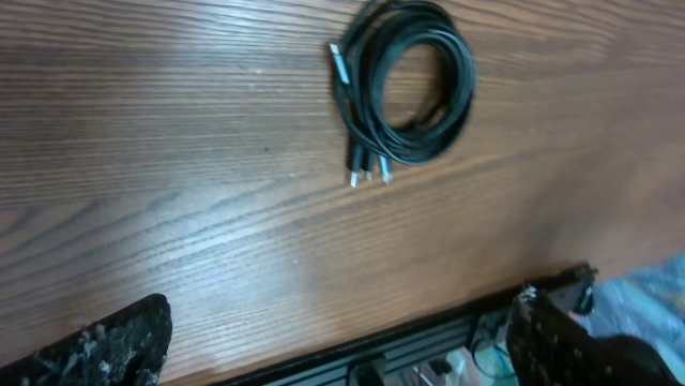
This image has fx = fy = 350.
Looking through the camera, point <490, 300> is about 45 centimeters away.
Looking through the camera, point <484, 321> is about 44 centimeters away.
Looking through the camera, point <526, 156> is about 38 centimeters away.
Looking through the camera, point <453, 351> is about 45 centimeters away.
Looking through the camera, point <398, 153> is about 26 centimeters away.
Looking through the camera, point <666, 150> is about 49 centimeters away.
